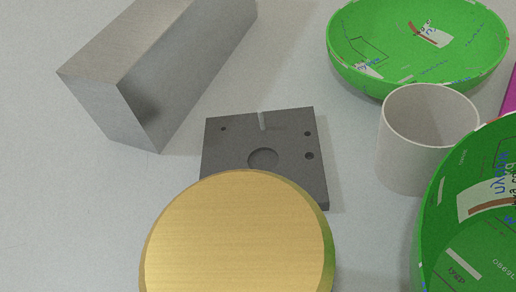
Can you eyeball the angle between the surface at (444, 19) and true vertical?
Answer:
~34°
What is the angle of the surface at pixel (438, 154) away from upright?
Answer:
~2°
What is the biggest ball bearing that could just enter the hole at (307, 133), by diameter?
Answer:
~0.6 centimetres
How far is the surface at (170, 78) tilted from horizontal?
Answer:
~90°
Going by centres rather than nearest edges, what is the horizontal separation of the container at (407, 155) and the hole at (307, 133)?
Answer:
~8.1 centimetres
